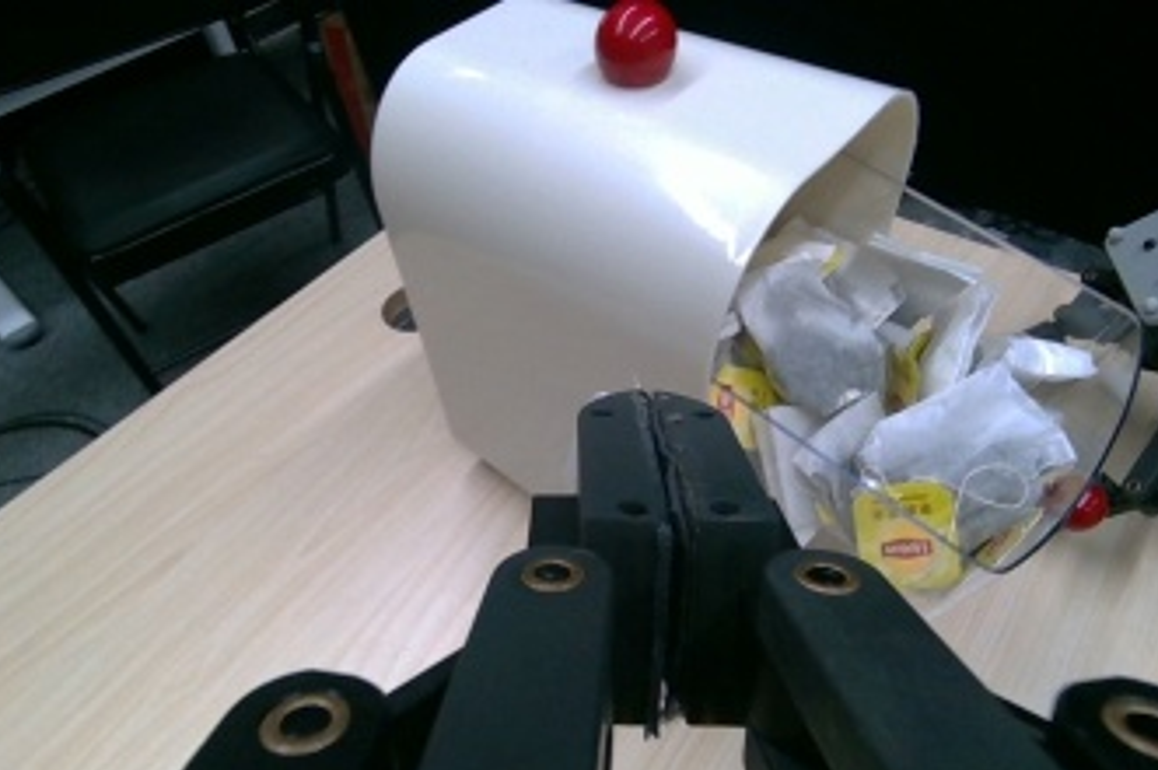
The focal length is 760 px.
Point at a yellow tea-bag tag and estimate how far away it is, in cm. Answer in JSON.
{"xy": [907, 526], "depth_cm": 22.5}
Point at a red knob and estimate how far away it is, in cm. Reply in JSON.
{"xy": [634, 71], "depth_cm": 23.4}
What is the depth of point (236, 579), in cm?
38.6
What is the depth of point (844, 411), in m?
0.25
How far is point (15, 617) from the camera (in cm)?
38.2
